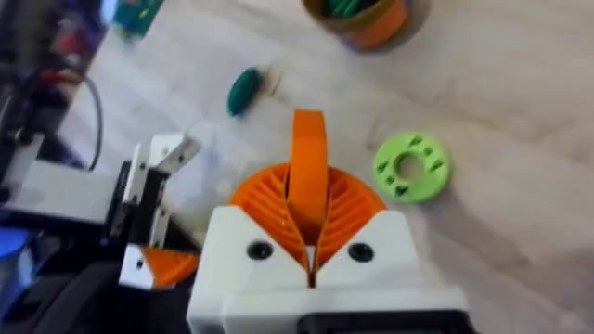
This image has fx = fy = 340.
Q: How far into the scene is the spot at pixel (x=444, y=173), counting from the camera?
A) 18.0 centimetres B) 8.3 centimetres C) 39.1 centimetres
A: C
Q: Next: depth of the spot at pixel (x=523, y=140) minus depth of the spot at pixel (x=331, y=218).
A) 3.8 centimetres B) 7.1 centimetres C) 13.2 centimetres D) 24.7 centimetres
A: D
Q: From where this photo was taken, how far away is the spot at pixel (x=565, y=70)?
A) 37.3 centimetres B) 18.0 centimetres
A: A
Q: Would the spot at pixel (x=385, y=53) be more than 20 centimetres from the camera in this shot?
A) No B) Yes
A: B
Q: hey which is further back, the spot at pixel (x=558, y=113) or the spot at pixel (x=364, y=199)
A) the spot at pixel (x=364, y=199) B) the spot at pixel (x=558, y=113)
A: B
